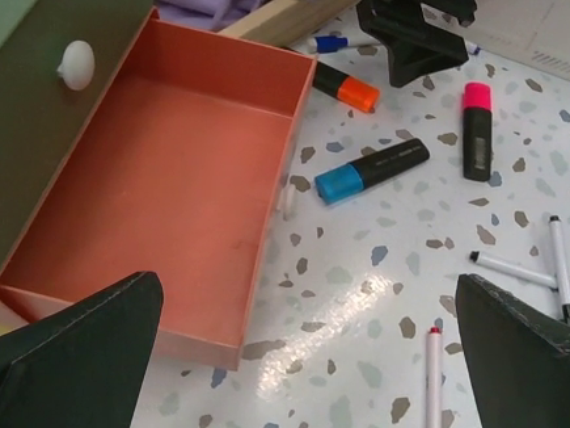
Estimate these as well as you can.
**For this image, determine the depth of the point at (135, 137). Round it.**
The depth is 34 centimeters.

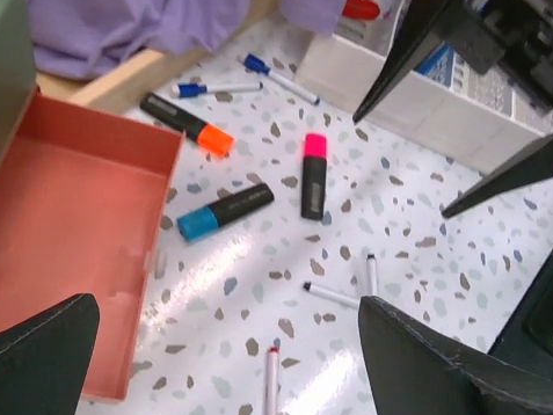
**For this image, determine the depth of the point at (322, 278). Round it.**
The depth is 46 centimeters.

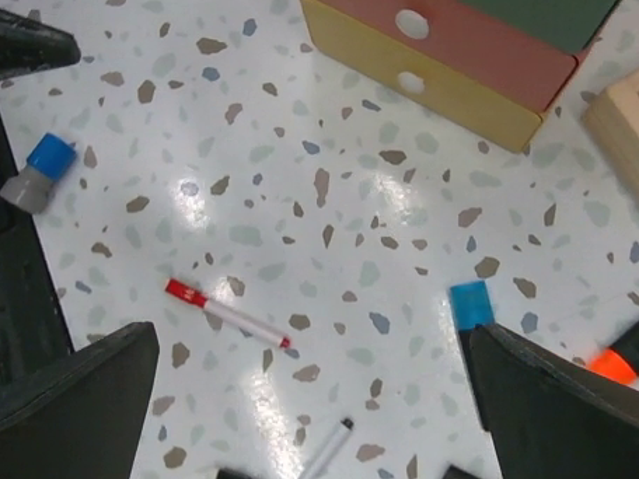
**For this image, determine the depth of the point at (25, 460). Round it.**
The depth is 8 centimeters.

